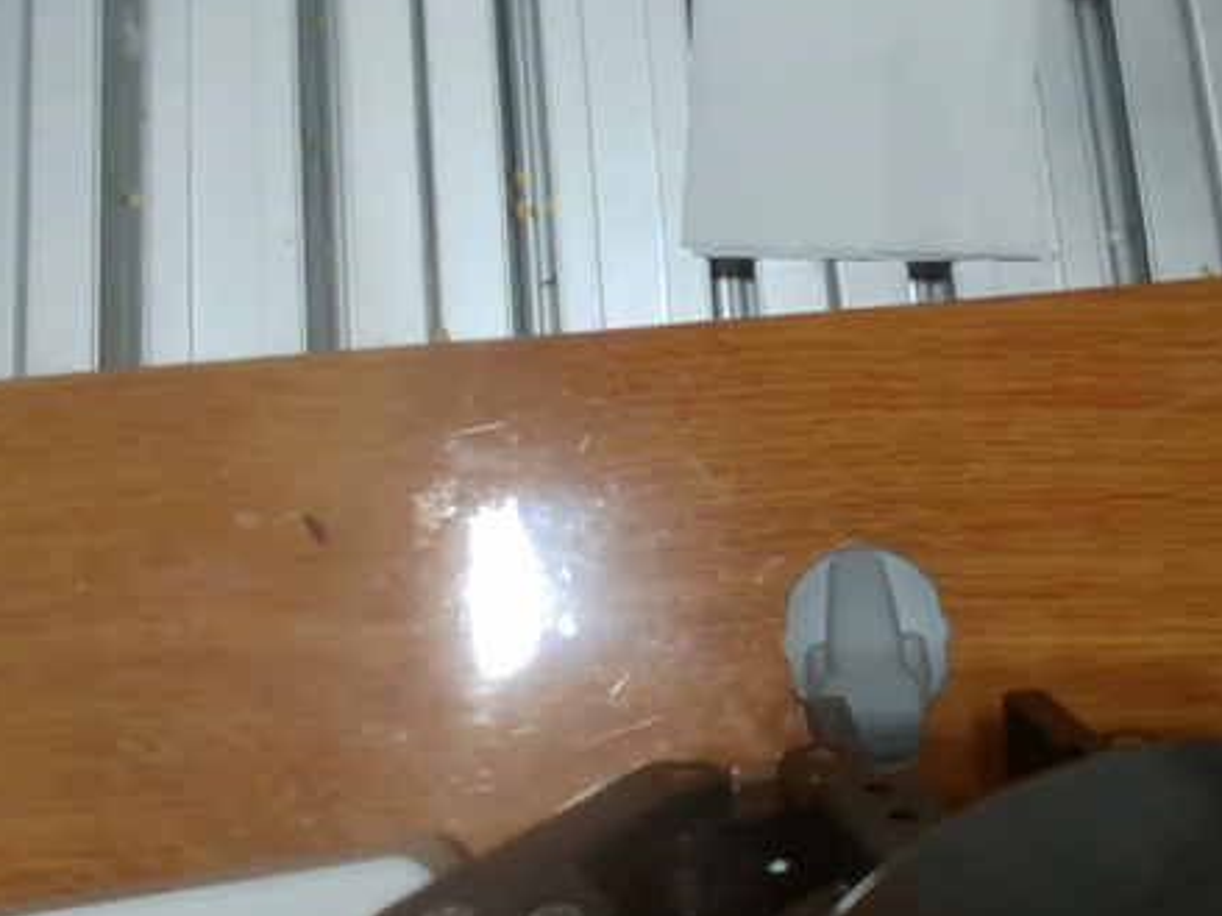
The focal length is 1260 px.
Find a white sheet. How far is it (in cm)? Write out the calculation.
Location: (867, 140)
Edges: (691, 93), (1034, 93)
Apparent size = 1034 - 691 = 343 px
Physical size ~ 8.0 cm
Depth = focal length * physical size / apparent size = 1260 * 8.0 / 343 = 29.4 cm
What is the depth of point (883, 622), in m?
0.230
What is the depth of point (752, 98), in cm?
29.2
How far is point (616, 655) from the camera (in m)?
0.266
